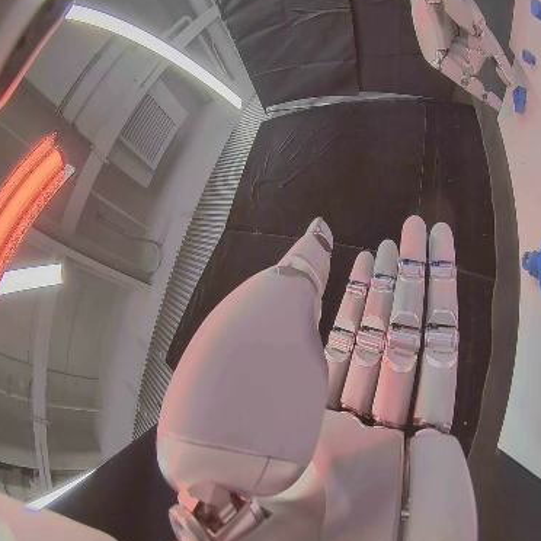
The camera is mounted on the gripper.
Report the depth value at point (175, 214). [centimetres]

The distance between the lens and point (175, 214) is 179.8 centimetres.

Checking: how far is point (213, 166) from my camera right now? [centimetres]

The camera is separated from point (213, 166) by 164.9 centimetres.

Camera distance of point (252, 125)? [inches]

The distance between the lens and point (252, 125) is 58.1 inches.

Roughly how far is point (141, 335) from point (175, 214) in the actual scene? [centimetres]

Measured point to point, point (141, 335) and point (175, 214) are 93.8 centimetres apart.

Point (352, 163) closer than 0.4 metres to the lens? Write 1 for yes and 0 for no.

0

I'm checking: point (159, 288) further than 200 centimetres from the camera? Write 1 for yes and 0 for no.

0

